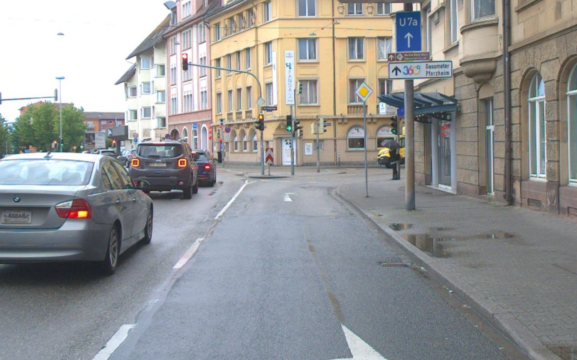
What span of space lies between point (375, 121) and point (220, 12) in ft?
64.9

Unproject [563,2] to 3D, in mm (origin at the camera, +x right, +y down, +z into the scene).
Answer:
(5283, -3238, 13416)

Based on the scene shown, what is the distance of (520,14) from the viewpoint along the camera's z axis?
51.6 ft

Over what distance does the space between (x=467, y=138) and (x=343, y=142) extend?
36575 mm

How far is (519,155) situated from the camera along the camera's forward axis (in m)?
16.2

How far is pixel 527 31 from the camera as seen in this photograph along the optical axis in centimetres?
1545

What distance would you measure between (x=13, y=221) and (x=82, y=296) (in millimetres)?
1050

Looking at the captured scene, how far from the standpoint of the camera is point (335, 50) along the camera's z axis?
5674cm

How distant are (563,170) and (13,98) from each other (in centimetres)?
4931

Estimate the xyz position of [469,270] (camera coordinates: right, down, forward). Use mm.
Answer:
(2288, 1093, 9017)

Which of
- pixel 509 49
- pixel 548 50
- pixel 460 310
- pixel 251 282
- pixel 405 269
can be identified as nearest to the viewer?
pixel 460 310

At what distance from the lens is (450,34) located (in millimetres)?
22846

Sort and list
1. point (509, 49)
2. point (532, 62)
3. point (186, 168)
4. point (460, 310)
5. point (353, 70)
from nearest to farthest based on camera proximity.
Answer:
point (460, 310) → point (532, 62) → point (509, 49) → point (186, 168) → point (353, 70)

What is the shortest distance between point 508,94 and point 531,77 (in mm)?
1013

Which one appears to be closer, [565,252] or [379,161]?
[565,252]

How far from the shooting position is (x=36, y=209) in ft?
25.6

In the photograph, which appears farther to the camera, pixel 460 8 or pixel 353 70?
pixel 353 70

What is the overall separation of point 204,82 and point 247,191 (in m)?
50.3

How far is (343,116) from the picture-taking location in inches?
2235

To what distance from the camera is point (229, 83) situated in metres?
66.8

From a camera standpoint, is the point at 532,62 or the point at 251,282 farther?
the point at 532,62

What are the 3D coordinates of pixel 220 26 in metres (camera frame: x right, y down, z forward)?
(-6.65, -14.20, 69.78)

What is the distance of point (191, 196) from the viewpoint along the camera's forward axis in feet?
69.8
